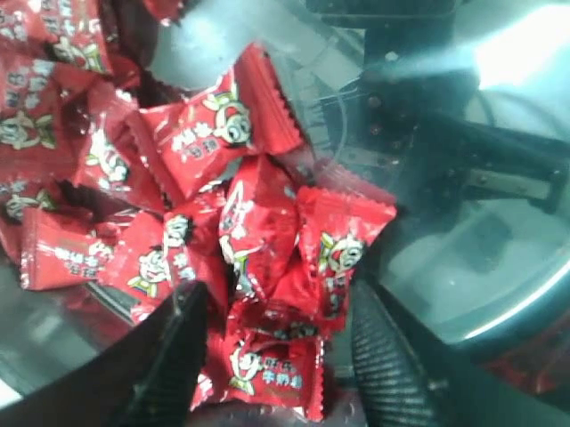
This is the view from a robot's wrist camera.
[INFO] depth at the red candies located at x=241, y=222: 12cm
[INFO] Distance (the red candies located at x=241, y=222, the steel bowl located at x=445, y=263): 6cm
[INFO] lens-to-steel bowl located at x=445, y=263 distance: 13cm
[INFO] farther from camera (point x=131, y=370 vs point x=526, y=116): Point x=526, y=116
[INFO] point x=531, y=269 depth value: 12cm
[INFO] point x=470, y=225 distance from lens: 12cm
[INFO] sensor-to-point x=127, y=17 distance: 12cm
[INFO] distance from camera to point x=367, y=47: 11cm
